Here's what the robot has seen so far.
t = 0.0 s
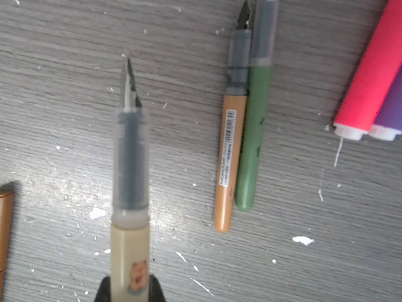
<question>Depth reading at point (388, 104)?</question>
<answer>Approximately 15.9 cm</answer>
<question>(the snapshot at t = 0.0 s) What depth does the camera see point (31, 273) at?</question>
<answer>Approximately 16.3 cm</answer>
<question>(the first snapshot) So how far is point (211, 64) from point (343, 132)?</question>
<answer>Approximately 7.9 cm</answer>
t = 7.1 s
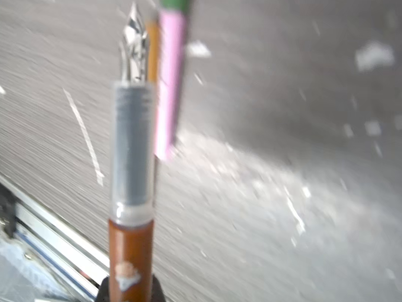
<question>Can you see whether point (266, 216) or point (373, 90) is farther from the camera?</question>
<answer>Point (266, 216)</answer>
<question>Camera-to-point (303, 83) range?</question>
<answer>Approximately 13.5 cm</answer>
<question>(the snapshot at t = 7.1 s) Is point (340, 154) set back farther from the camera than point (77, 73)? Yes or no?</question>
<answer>No</answer>
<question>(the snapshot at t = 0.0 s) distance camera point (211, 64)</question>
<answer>Approximately 15.0 cm</answer>
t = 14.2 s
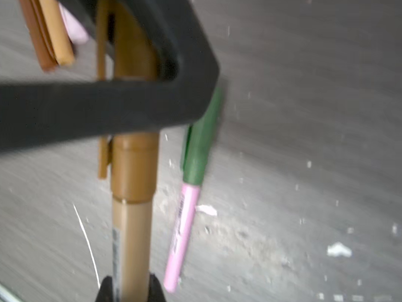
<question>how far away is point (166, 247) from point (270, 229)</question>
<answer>Approximately 7.2 cm</answer>
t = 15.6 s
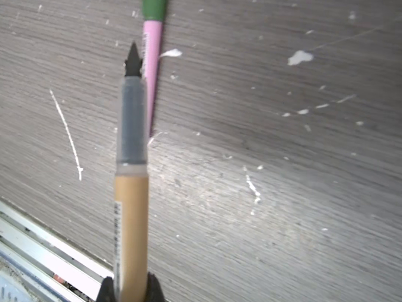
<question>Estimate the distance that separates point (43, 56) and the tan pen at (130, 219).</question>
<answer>Approximately 18.3 cm</answer>
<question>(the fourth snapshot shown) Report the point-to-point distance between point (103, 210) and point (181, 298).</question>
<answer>Approximately 9.3 cm</answer>
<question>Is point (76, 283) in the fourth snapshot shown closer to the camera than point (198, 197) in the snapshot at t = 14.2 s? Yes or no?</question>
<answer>No</answer>
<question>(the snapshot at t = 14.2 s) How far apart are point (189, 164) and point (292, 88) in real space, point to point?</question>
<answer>Approximately 7.0 cm</answer>
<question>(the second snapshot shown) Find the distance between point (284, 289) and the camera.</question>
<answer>Approximately 17.2 cm</answer>
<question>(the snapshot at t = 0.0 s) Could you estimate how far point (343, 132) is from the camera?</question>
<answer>Approximately 16.3 cm</answer>
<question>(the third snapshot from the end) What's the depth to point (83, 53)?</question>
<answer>Approximately 16.5 cm</answer>
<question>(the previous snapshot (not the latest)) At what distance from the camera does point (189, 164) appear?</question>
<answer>Approximately 16.4 cm</answer>
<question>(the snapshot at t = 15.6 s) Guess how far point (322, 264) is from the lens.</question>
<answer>Approximately 18.5 cm</answer>
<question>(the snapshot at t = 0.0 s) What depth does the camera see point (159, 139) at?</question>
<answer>Approximately 15.5 cm</answer>
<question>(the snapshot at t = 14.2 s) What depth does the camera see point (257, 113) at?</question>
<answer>Approximately 16.5 cm</answer>
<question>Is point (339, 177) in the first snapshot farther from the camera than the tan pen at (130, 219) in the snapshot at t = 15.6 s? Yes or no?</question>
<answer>Yes</answer>
